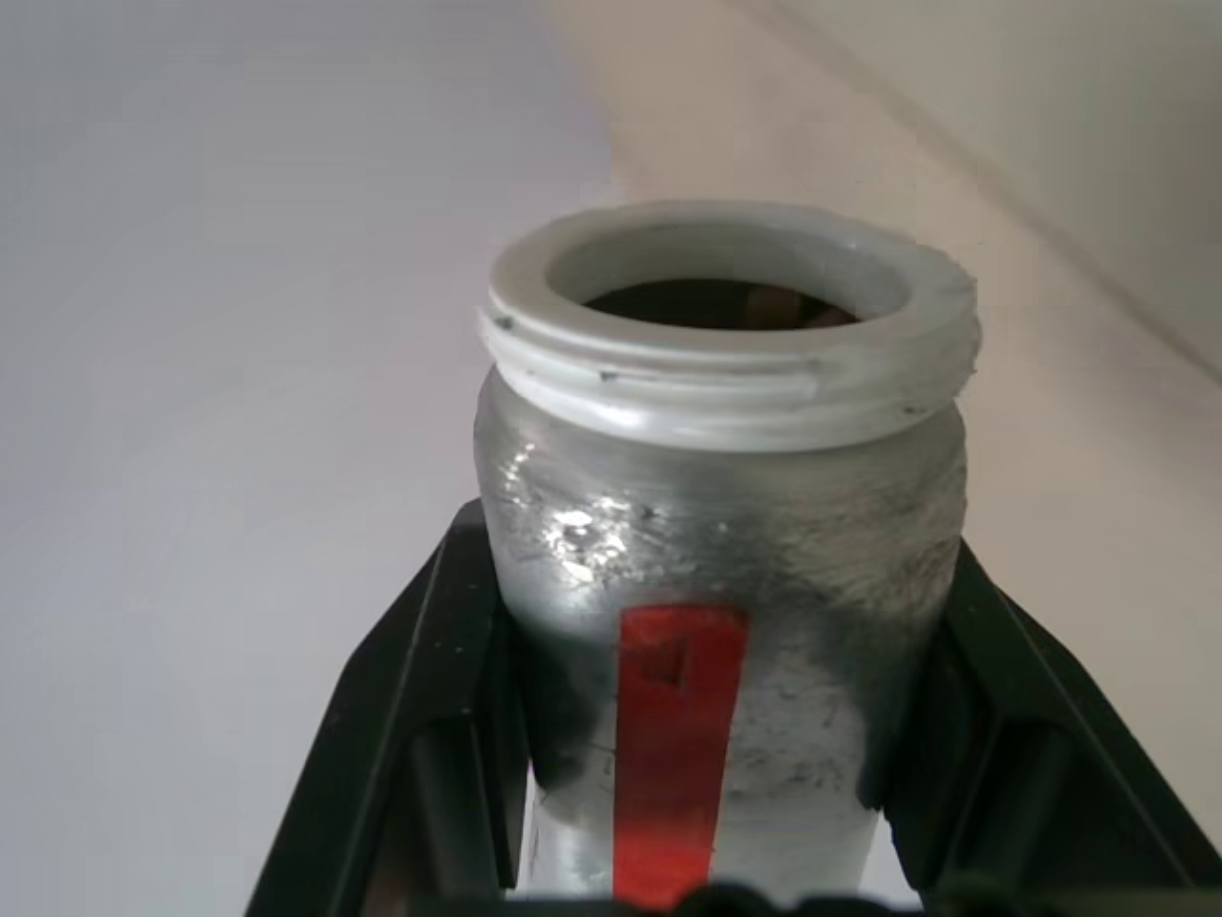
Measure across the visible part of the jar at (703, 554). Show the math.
Actual size ≈ 3.9 cm
Edge pixels: (492, 543), (952, 568)
Size in the image = sqrt((952 - 492)^2 + (568 - 543)^2) = 461 px
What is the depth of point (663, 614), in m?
0.06
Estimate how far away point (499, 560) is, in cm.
6.7
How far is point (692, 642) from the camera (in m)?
0.06
